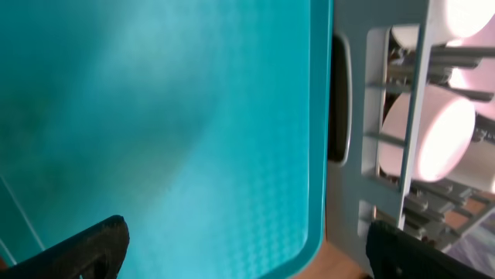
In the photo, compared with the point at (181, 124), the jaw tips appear lower.
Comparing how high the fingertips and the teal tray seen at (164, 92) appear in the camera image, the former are lower.
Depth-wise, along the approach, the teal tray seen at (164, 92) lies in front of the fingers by 5.1in.
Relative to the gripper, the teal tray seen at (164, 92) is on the left.
